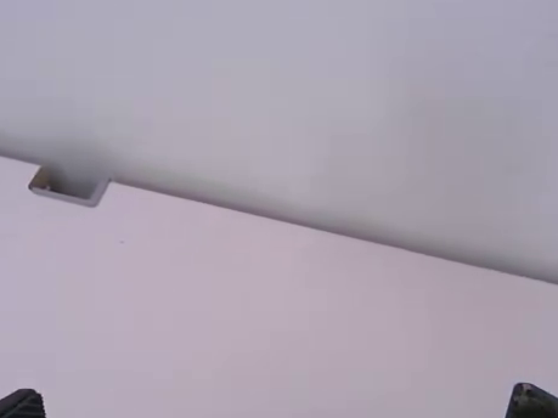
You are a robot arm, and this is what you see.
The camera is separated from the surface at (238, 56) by 329 mm.
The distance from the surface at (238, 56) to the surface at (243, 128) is 63 mm.
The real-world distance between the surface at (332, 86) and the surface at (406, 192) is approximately 116 mm.
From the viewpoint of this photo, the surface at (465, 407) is 341 mm away.
